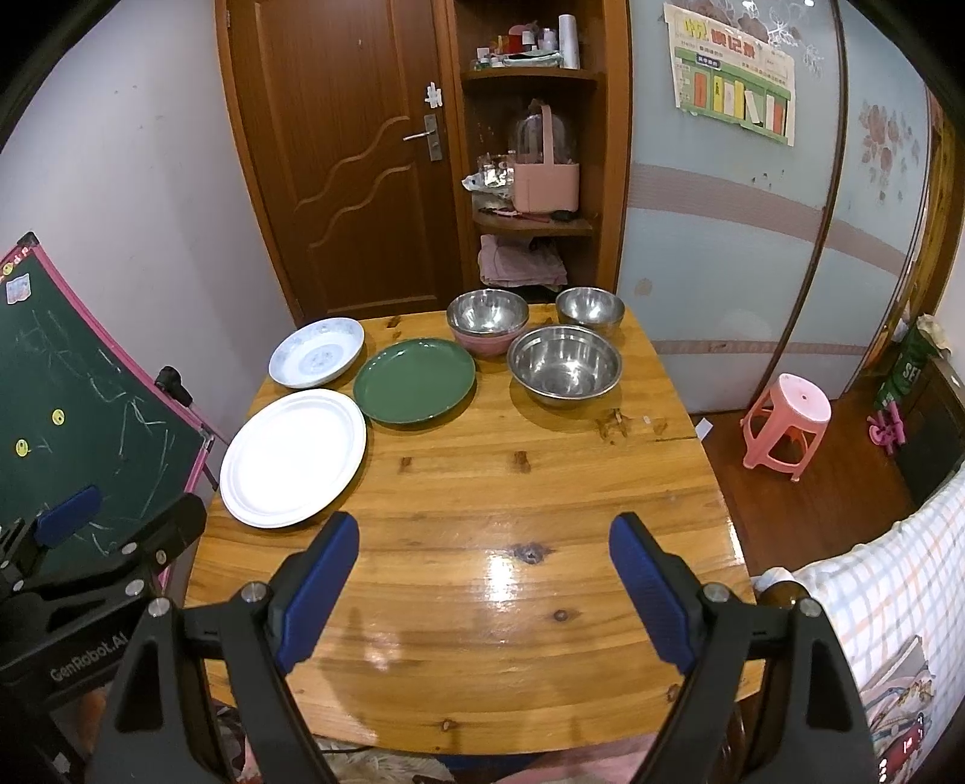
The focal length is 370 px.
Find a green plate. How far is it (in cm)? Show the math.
Pixel: (417, 379)
Endpoints: (360, 408), (468, 354)
Apparent span = √((468 - 360)² + (408 - 354)²) = 121 px
Actual span ≈ 17.4 cm
Depth = focal length · actual span / apparent span = 370 · 17.4 / 121 = 53.2 cm
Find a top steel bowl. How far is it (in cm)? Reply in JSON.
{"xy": [584, 306], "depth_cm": 57.2}
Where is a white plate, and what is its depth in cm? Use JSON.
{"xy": [300, 450], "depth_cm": 46.0}
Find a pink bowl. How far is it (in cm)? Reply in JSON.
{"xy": [477, 344], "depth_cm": 51.3}
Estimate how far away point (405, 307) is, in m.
1.650
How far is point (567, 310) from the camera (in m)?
0.567
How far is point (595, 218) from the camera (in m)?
0.786
